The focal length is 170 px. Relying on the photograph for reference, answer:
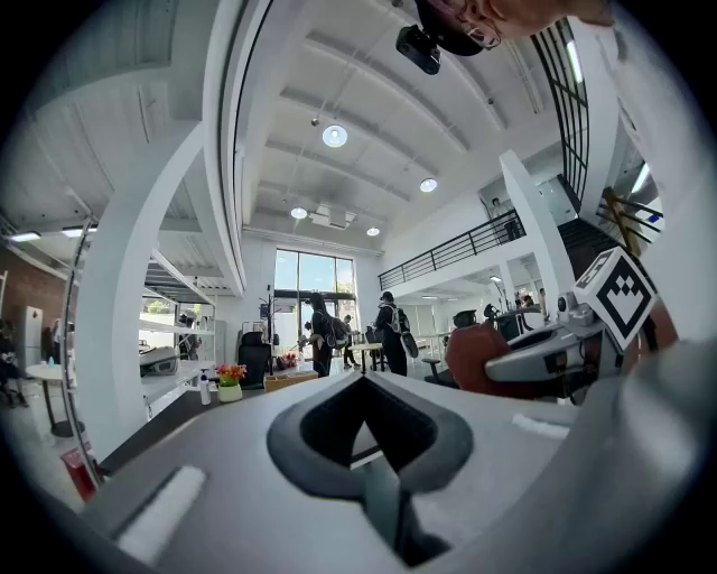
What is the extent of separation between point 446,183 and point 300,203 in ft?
15.79

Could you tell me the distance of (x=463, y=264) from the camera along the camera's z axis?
14.233ft

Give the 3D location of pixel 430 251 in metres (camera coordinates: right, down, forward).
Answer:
(2.308, -1.221, 5.177)

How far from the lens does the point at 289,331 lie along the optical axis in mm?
5097

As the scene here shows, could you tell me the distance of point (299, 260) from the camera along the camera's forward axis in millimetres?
5933

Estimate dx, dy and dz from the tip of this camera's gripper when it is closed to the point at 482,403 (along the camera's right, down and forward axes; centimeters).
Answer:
(4.3, -0.5, -5.6)

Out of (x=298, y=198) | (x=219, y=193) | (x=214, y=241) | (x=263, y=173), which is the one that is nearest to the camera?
(x=219, y=193)

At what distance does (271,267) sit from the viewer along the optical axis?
5.16m

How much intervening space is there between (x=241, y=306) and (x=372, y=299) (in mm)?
4713

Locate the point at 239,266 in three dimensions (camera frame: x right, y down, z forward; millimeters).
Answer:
(-2694, -511, 3276)

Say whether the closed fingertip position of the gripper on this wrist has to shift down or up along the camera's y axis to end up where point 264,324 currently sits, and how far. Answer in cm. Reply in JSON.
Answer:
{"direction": "down", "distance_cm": 99.0}

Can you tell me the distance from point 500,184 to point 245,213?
7408 mm

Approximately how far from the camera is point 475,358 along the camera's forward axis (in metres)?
0.16

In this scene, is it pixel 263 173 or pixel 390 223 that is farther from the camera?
pixel 390 223

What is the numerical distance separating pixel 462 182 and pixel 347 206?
386.5 cm

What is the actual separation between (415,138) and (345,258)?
4850 millimetres

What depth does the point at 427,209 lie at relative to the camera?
5216 mm

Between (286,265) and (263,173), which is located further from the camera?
(286,265)

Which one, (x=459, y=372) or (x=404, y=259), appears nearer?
(x=459, y=372)

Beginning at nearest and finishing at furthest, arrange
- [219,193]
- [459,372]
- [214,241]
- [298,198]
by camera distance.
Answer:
[459,372], [219,193], [214,241], [298,198]

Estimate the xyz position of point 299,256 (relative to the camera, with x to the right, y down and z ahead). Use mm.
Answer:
(-2233, -1224, 5982)

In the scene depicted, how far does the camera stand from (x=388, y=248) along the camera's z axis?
22.702 ft

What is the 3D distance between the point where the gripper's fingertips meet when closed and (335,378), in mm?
29

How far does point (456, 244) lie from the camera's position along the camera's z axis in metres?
4.44

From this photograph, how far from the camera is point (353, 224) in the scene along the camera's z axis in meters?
6.59

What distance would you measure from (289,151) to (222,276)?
345.2cm

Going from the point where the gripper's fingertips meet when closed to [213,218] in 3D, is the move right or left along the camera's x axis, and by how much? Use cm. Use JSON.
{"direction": "left", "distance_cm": 161.8}
